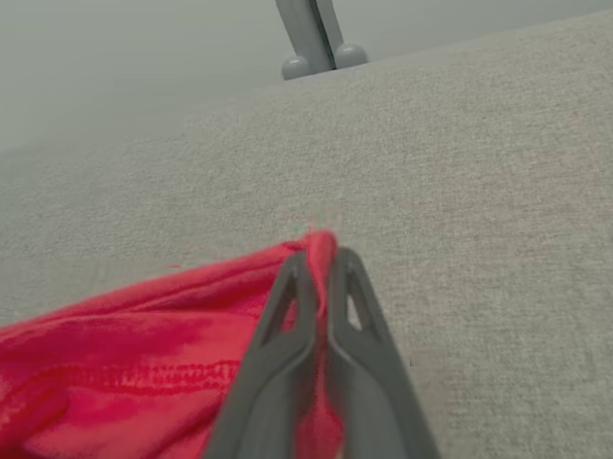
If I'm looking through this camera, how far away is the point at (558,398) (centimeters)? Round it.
13 cm.
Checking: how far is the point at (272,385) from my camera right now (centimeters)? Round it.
7 cm.
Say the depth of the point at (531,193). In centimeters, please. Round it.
18 cm.
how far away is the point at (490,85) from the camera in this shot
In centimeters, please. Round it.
25 cm.
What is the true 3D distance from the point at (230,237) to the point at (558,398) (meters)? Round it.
0.14 m.
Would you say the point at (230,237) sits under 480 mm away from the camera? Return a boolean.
True
